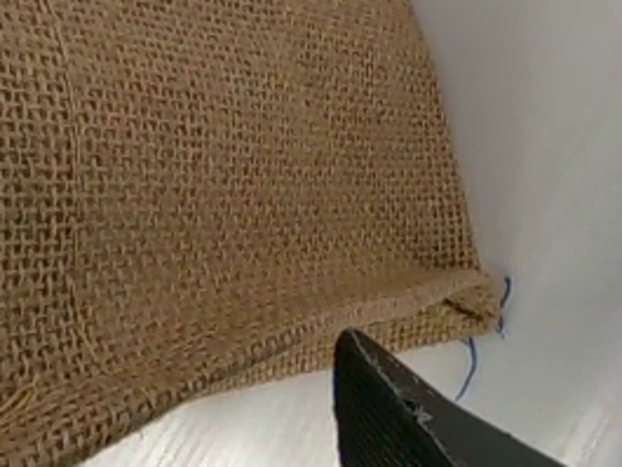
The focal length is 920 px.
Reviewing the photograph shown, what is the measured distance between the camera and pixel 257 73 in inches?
6.68

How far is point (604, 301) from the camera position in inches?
8.38

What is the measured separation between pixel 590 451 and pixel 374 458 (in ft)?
0.35

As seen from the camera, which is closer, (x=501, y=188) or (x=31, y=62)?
(x=31, y=62)

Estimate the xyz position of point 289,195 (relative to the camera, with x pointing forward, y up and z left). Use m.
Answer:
(0.170, 0.007, 0.004)

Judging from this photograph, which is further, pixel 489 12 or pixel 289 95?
pixel 489 12

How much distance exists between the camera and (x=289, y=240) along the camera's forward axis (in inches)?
6.56

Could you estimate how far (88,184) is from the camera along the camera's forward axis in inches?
4.83

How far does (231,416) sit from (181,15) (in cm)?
13.2

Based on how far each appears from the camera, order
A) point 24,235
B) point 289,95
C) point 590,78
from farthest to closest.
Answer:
point 590,78 > point 289,95 > point 24,235

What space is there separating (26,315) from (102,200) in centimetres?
2.2

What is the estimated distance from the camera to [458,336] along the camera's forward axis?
22.0 cm

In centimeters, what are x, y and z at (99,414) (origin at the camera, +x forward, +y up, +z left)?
(11.1, -2.2, 2.6)

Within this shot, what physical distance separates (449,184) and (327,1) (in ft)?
0.17

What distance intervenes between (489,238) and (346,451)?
0.324ft

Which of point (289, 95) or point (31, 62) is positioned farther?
point (289, 95)

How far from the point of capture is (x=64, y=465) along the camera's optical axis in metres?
0.10

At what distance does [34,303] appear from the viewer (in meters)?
0.11

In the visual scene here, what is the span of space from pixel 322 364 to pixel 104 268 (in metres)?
0.06

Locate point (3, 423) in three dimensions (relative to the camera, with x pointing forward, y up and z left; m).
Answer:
(0.102, -0.022, 0.035)

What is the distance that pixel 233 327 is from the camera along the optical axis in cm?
14.3

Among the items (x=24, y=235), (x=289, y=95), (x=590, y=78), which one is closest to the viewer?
(x=24, y=235)

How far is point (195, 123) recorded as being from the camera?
149 mm
